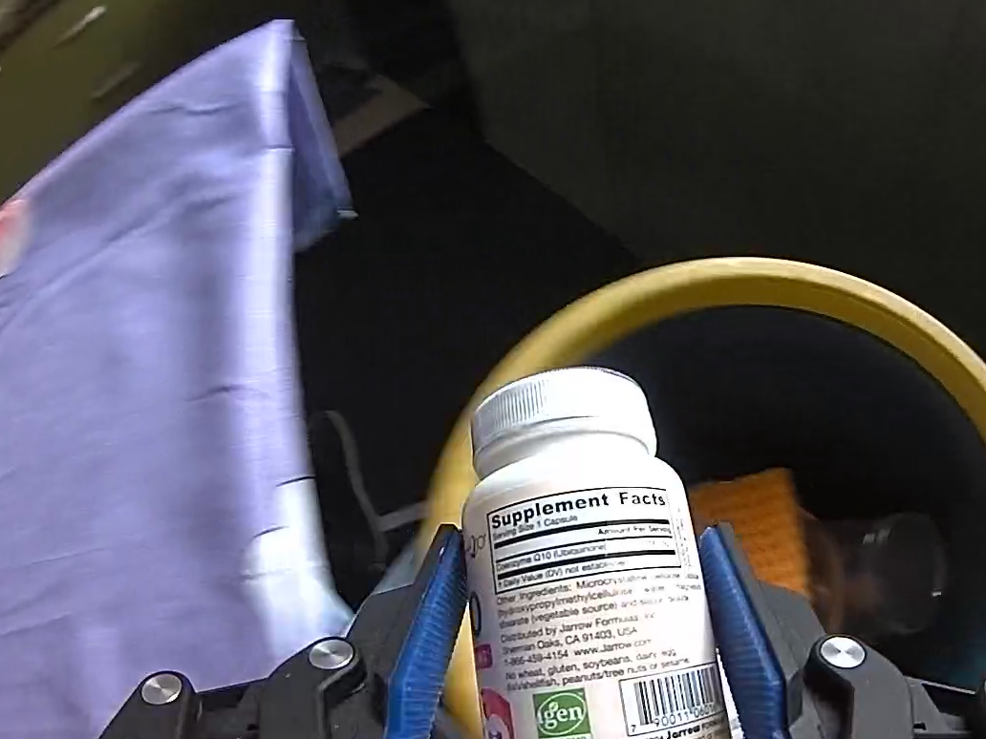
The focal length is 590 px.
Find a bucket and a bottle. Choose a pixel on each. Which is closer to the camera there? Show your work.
Bucket: pixel (760, 362), depth ≈ 24.3 cm
Bottle: pixel (589, 612), depth ≈ 9.0 cm
Depths: 9.0 < 24.3
Answer: bottle
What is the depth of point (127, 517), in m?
0.152
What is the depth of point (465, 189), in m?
1.150
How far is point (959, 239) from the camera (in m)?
0.409
